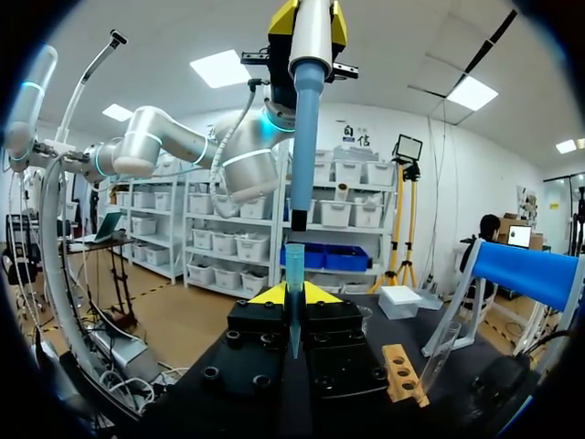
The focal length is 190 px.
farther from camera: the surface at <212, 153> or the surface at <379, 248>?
surface at <379, 248>
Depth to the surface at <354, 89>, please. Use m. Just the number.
1.97
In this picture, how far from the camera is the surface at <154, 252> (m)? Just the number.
2.22
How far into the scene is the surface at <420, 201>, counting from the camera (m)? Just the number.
2.16
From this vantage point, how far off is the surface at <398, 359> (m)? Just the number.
0.20
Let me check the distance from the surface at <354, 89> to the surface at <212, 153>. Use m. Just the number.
2.18
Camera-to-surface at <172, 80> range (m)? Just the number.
1.69
